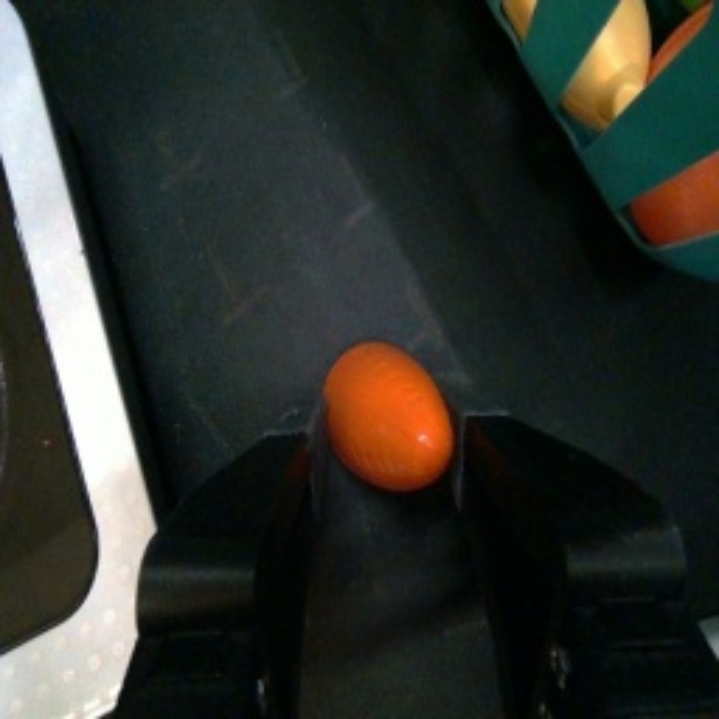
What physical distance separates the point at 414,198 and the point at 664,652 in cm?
11.4

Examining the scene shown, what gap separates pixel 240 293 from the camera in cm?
14.2

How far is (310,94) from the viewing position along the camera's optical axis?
0.150 m

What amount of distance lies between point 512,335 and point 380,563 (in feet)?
0.229

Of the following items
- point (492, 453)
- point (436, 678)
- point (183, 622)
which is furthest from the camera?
point (436, 678)

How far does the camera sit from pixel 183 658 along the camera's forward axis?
0.068 metres

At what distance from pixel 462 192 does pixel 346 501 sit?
86 mm

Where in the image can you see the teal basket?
(633, 113)

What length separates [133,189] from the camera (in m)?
0.143

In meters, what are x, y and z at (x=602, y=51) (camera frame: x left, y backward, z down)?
(-0.068, -0.123, -0.064)

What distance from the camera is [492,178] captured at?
15.1cm

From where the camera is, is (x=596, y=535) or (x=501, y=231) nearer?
(x=596, y=535)

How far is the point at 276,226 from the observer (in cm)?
14.5

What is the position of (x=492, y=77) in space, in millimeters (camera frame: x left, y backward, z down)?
(-46, -155, -74)

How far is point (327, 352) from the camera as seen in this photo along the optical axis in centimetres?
14.2

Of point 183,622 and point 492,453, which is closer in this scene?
point 183,622

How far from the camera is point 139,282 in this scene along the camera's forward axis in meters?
0.140

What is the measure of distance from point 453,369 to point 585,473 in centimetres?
6.1
